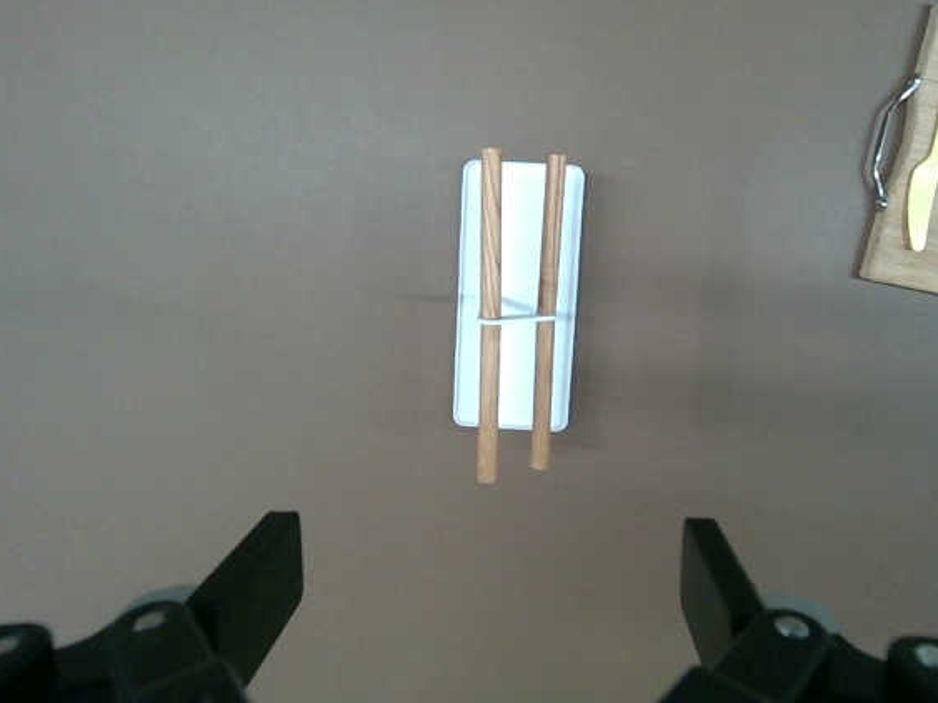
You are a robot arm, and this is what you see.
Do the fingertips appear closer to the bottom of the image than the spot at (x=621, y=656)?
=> no
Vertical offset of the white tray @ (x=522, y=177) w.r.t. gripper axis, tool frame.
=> up 14.3 cm
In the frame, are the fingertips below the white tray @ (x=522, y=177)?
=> yes
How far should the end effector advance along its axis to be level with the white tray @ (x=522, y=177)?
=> 41.8 cm
